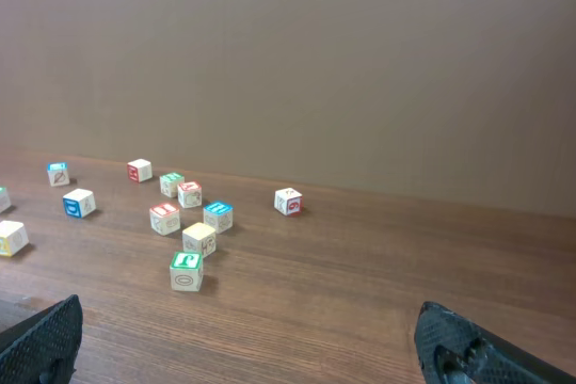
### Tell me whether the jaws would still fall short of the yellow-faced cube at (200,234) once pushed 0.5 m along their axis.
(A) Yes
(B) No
(B) No

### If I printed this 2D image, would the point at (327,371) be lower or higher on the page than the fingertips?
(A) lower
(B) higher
(A) lower

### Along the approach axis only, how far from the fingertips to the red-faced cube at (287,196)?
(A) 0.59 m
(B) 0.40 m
(B) 0.40 m

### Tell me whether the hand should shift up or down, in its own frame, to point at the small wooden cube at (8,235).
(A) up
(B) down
(B) down

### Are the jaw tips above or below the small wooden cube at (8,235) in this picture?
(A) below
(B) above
(A) below

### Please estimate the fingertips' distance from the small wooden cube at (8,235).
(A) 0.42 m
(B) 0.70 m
(A) 0.42 m

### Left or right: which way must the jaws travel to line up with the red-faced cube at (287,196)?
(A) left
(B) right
(B) right

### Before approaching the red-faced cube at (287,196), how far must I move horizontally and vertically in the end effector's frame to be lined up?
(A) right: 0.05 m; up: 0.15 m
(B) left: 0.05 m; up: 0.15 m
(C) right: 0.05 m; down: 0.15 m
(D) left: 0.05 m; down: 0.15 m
(C) right: 0.05 m; down: 0.15 m

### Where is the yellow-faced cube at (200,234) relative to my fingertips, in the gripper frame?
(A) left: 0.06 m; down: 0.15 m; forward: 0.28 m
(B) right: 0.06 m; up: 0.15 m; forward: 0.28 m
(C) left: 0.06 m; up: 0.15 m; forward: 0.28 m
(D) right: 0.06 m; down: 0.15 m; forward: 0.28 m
(A) left: 0.06 m; down: 0.15 m; forward: 0.28 m

